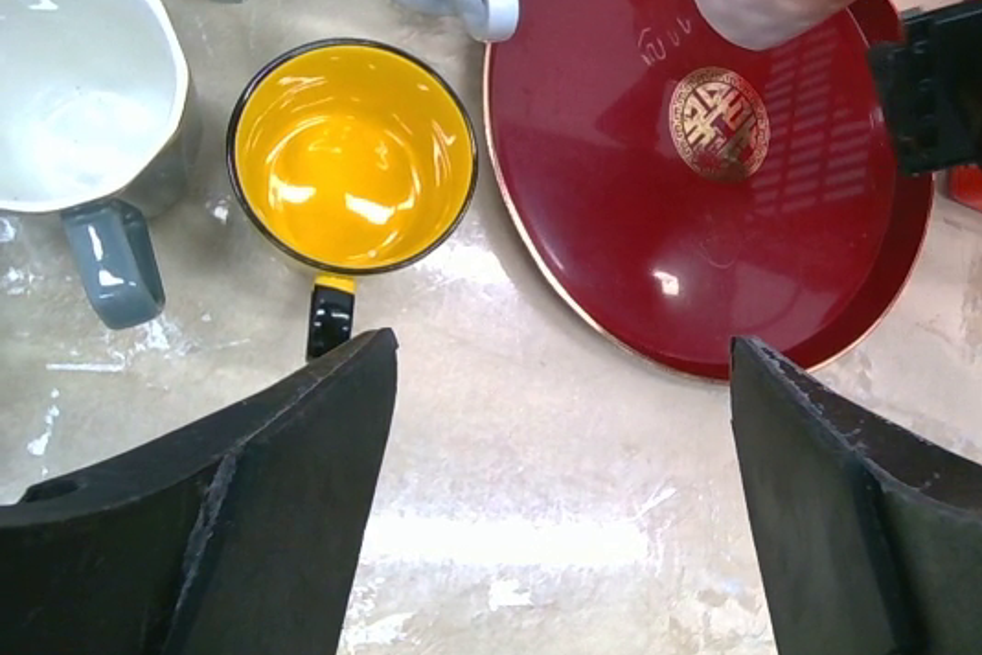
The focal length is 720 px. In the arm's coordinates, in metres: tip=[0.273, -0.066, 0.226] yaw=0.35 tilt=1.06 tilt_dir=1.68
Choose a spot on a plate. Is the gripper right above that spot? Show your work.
Plate: pixel (705, 188)
Where the gripper would land: (405, 350)
Gap right in the image ~ 0.166 m
Gap up in the image ~ 0.094 m
Image right, in the arm's axes = (cos(yaw), sin(yaw)) = (cos(0.35), sin(0.35)) = (0.939, 0.343)
Image up, in the arm's axes = (-sin(yaw), cos(yaw)) = (-0.343, 0.939)
Move = gap right * image right + gap up * image up = 0.166 * (0.939, 0.343) + 0.094 * (-0.343, 0.939) = (0.124, 0.145) m
Target = tip + move = (0.273, -0.066) + (0.124, 0.145) = (0.397, 0.079) m
Distance to move = sqrt(0.124**2 + 0.145**2) = 0.191 m
Lined up (within 0.02 m)? 0.191 >= 0.02, so no
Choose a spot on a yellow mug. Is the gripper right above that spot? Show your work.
Yellow mug: pixel (353, 151)
Where the gripper would land: (405, 350)
Gap right in the image ~ -0.031 m
Gap up in the image ~ 0.087 m
Image right, in the arm's axes = (cos(yaw), sin(yaw)) = (cos(0.35), sin(0.35)) = (0.939, 0.343)
Image up, in the arm's axes = (-sin(yaw), cos(yaw)) = (-0.343, 0.939)
Move = gap right * image right + gap up * image up = -0.031 * (0.939, 0.343) + 0.087 * (-0.343, 0.939) = (-0.059, 0.071) m
Target = tip + move = (0.273, -0.066) + (-0.059, 0.071) = (0.214, 0.005) m
Distance to move = sqrt((-0.059)**2 + 0.071**2) = 0.092 m
Lined up (within 0.02 m)? 0.092 >= 0.02, so no
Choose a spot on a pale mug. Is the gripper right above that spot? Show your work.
Pale mug: pixel (100, 124)
Where the gripper would land: (405, 350)
Gap right in the image ~ -0.132 m
Gap up in the image ~ 0.093 m
Image right, in the arm's axes = (cos(yaw), sin(yaw)) = (cos(0.35), sin(0.35)) = (0.939, 0.343)
Image up, in the arm's axes = (-sin(yaw), cos(yaw)) = (-0.343, 0.939)
Move = gap right * image right + gap up * image up = -0.132 * (0.939, 0.343) + 0.093 * (-0.343, 0.939) = (-0.156, 0.042) m
Target = tip + move = (0.273, -0.066) + (-0.156, 0.042) = (0.117, -0.024) m
Distance to move = sqrt((-0.156)**2 + 0.042**2) = 0.162 m
Lined up (within 0.02 m)? 0.162 >= 0.02, so no
